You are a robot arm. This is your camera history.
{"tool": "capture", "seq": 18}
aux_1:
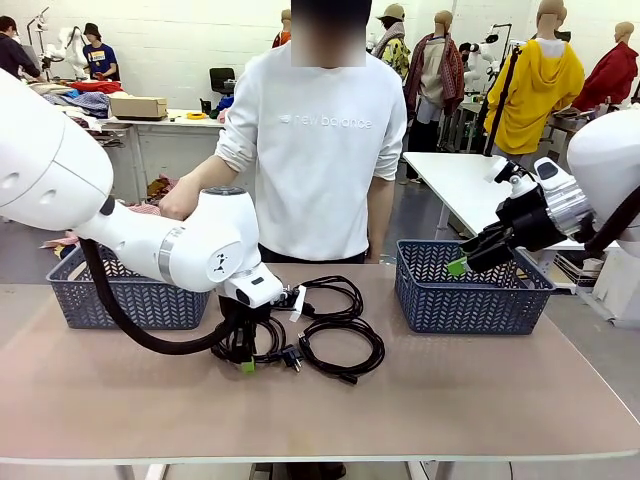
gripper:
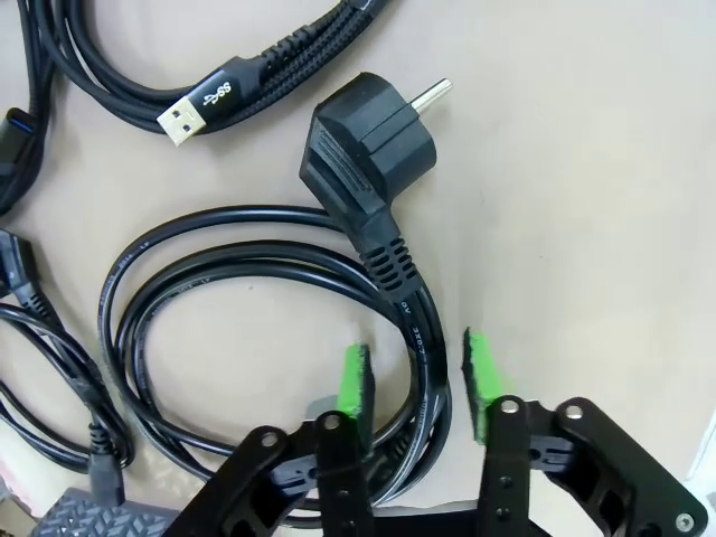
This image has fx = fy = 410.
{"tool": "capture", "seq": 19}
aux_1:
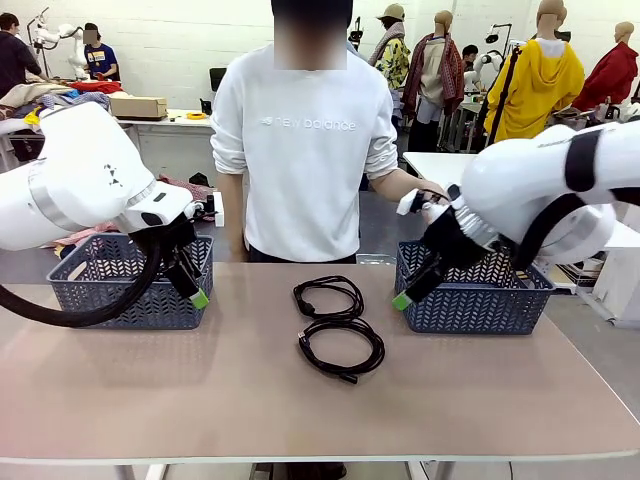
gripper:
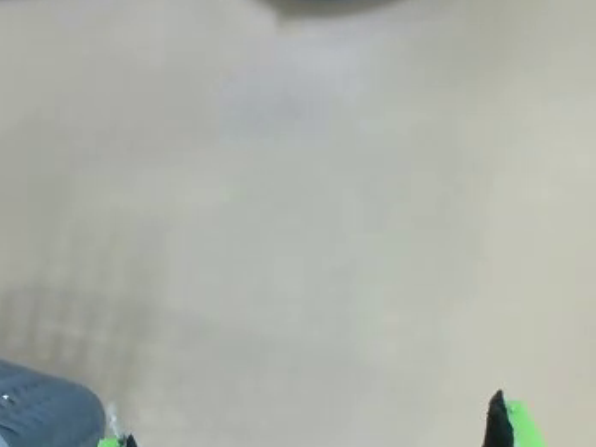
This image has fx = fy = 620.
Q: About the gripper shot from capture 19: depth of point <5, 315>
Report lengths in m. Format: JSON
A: {"result_m": 0.314}
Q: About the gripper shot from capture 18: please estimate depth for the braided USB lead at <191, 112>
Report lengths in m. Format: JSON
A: {"result_m": 0.115}
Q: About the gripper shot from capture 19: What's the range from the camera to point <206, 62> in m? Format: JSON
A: {"result_m": 0.325}
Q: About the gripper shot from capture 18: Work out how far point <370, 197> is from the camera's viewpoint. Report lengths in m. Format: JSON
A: {"result_m": 0.116}
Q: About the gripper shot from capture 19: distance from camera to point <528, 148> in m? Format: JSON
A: {"result_m": 0.320}
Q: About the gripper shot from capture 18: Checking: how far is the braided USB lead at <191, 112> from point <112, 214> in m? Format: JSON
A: {"result_m": 0.076}
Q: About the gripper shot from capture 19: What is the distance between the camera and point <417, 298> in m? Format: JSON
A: {"result_m": 0.313}
